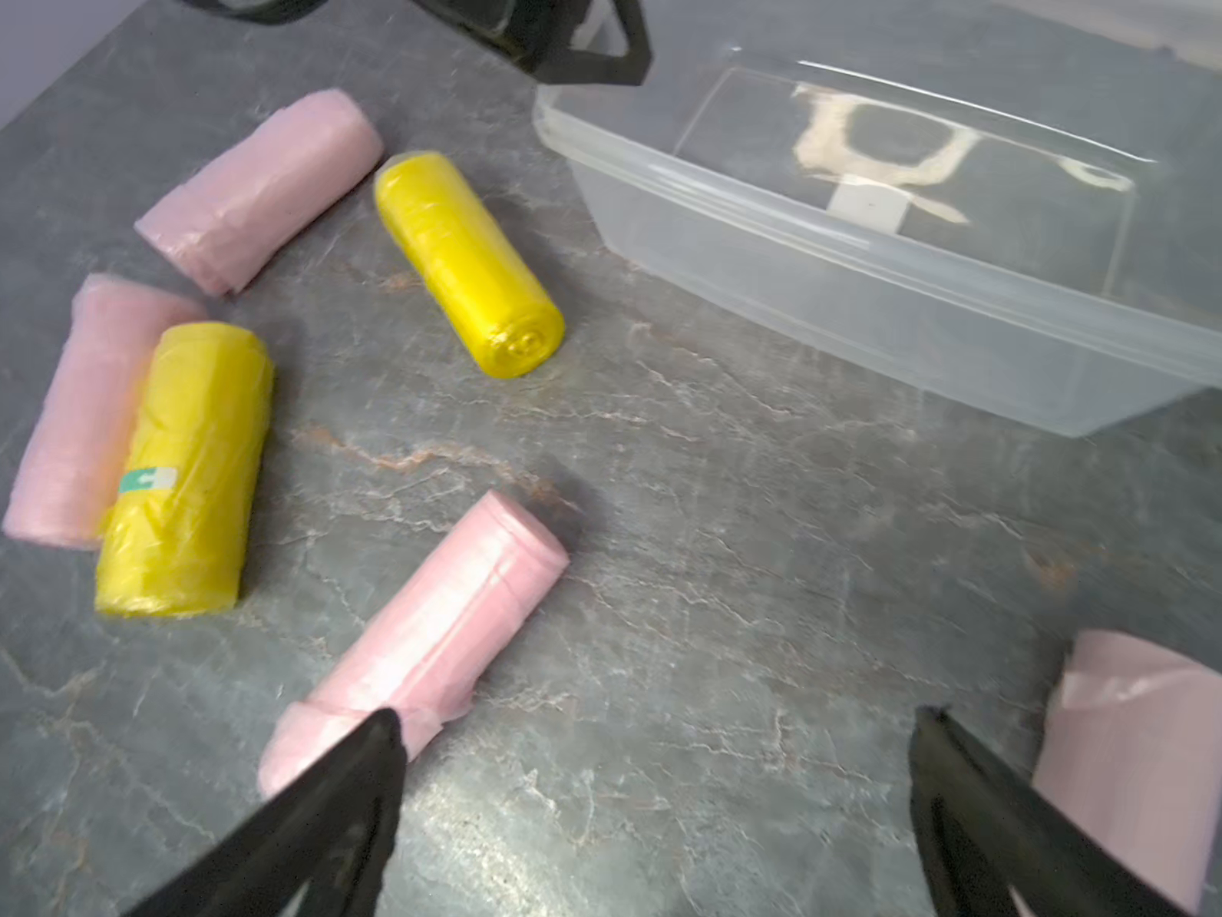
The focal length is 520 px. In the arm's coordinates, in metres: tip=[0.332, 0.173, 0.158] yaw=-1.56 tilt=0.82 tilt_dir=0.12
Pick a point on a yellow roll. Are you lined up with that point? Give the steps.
Yellow roll: at (506, 321)
Going straight down, the gripper lands at: (688, 693)
Gap right in the picture ≈ -0.084 m
Gap up in the picture ≈ 0.158 m
Picture right, in the arm's axes = (cos(yaw), sin(yaw)) = (cos(-1.56), sin(-1.56)) = (0.011, -1.000)
Picture up, in the arm's axes = (-sin(yaw), cos(yaw)) = (1.000, 0.011)
Move = gap right × picture right + gap up × picture up = -0.084 × (0.011, -1.000) + 0.158 × (1.000, 0.011) = (0.157, 0.086) m
Target = tip + move = (0.332, 0.173) + (0.157, 0.086) = (0.489, 0.259) m
Length of the move = √(0.157² + 0.086²) = 0.179 m
Lined up (within 0.02 m)? 0.179 ≥ 0.02, so no
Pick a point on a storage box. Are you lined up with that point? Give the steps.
Storage box: at (1034, 203)
Going straight down, the gripper lands at: (688, 693)
Gap right in the picture ≈ 0.196 m
Gap up in the picture ≈ 0.238 m
Picture right, in the arm's axes = (cos(yaw), sin(yaw)) = (cos(-1.56), sin(-1.56)) = (0.011, -1.000)
Picture up, in the arm's axes = (-sin(yaw), cos(yaw)) = (1.000, 0.011)
Move = gap right × picture right + gap up × picture up = 0.196 × (0.011, -1.000) + 0.238 × (1.000, 0.011) = (0.240, -0.193) m
Target = tip + move = (0.332, 0.173) + (0.240, -0.193) = (0.572, -0.020) m
Length of the move = √(0.240² + (-0.193)²) = 0.308 m
Lined up (within 0.02 m)? 0.308 ≥ 0.02, so no
